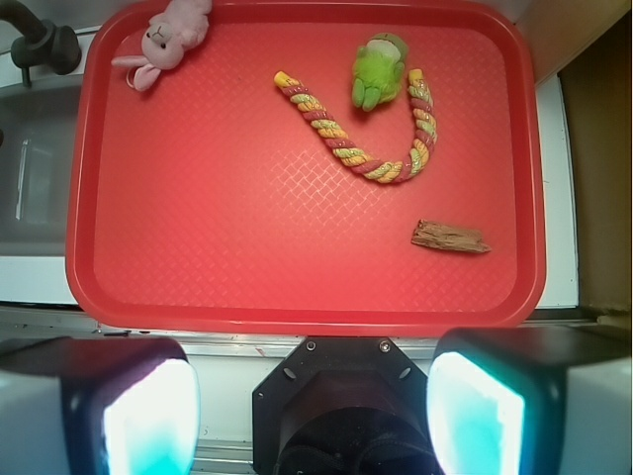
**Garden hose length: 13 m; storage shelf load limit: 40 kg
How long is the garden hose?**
13 m

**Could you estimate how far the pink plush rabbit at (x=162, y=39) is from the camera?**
From the viewpoint of this photo, the pink plush rabbit at (x=162, y=39) is 28 cm away.

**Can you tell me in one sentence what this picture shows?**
A red tray seen from above holds a few small items, including soft toys, a colorful twisted rope and a piece of brown wood.

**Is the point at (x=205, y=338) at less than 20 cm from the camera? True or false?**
false

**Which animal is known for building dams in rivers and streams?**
The beaver

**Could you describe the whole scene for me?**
A red tray with rounded corners sits near a gray sink and faucet, with a pink plush rabbit at its upper left edge and a green plush toy near the top. A multicolored twisted rope curves beside the green toy, and a rough piece of brown wood lies toward the lower right. Dark gripper parts with bright bluish-white glows fill the bottom of the view.

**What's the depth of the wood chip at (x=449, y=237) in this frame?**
From where the picture was taken, the wood chip at (x=449, y=237) is about 27 cm away.

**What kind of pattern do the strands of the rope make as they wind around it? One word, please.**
Spiral

